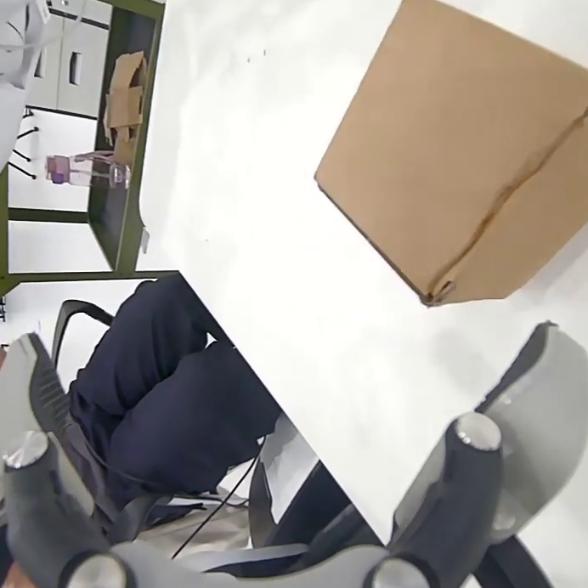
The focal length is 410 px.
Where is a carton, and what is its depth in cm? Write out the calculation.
Location: (483, 166)
Endpoints: (368, 240), (552, 52)
Size in the image = √((552 - 368)² + (240 - 52)²) = 263 px
Physical size ≈ 8.2 cm
Depth = focal length × physical size / size in the image = 410 × 8.2 / 263 = 12.8 cm
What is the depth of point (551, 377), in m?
0.076
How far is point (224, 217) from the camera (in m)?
0.405
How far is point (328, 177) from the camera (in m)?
0.180
